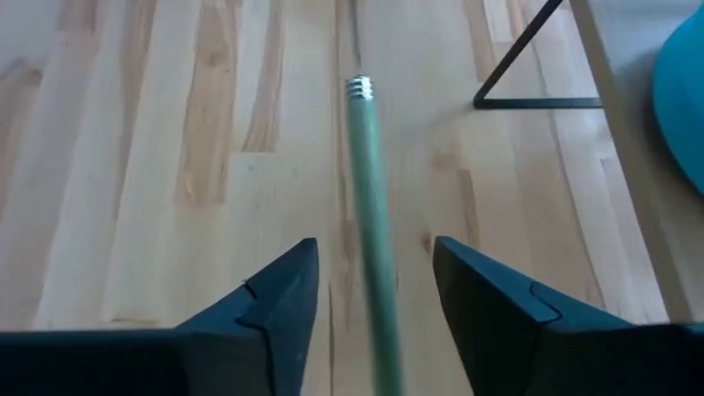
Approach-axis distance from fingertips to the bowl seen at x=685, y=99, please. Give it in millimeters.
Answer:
About 66 mm.
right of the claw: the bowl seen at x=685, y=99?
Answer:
Yes.
